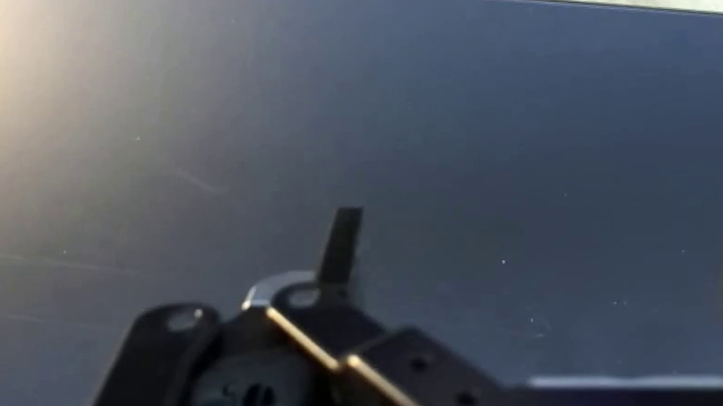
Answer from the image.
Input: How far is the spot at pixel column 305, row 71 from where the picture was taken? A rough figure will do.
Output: Its depth is about 0.39 m.
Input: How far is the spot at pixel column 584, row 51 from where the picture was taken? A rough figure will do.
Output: Its depth is about 0.37 m.
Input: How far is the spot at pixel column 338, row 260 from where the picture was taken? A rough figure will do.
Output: Its depth is about 0.13 m.
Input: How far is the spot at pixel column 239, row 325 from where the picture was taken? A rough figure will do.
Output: Its depth is about 0.12 m.
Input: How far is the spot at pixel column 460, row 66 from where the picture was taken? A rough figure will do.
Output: Its depth is about 0.38 m.
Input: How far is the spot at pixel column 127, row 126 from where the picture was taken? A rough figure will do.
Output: Its depth is about 0.41 m.
